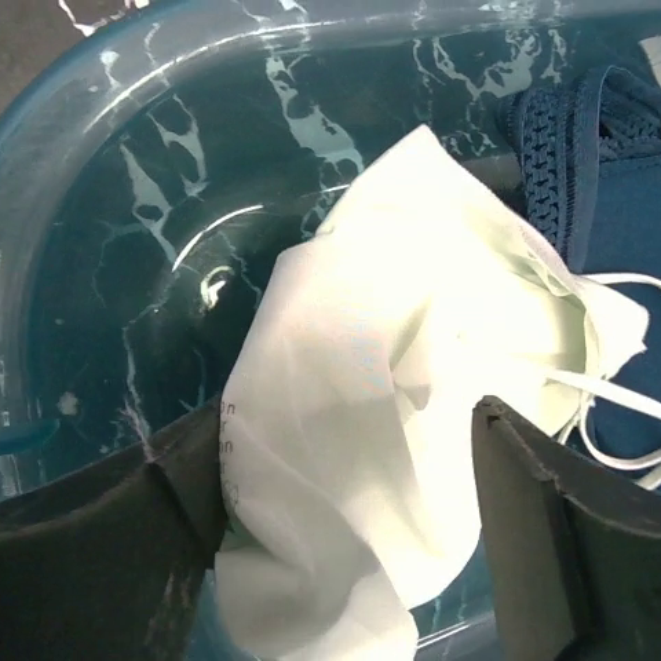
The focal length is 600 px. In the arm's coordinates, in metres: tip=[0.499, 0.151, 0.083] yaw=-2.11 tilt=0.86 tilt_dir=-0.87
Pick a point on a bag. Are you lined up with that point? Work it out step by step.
Bag: pixel (430, 313)
Where the gripper would land if lowered straight down: (353, 407)
Offset right in the picture ≈ 0.018 m
Offset up in the picture ≈ 0.023 m
Picture right, in the arm's axes = (cos(yaw), sin(yaw)) = (cos(-2.11), sin(-2.11)) = (-0.513, -0.858)
Picture up, in the arm's axes = (-sin(yaw), cos(yaw)) = (0.858, -0.513)
Move = offset right * picture right + offset up * picture up = 0.018 * (-0.513, -0.858) + 0.023 * (0.858, -0.513) = (0.010, -0.027) m
Target = tip + move = (0.499, 0.151) + (0.010, -0.027) = (0.509, 0.124) m
Distance to move = sqrt(0.010^2 + (-0.027)^2) = 0.029 m
Lined up (within 0.02 m)? 0.029 >= 0.02, so no
